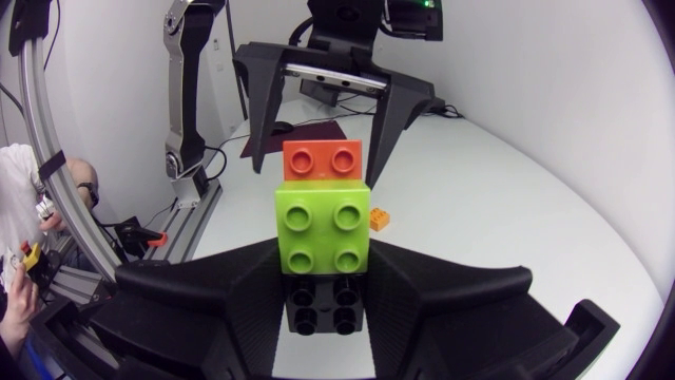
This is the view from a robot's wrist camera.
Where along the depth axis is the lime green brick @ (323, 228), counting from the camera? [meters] 0.082 m
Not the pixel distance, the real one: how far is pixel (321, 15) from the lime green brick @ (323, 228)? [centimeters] 13.9 cm
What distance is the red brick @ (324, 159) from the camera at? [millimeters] 98 mm
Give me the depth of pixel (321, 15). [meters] 0.136 m
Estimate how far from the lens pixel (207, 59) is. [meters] 2.355 m
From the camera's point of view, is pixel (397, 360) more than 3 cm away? Yes
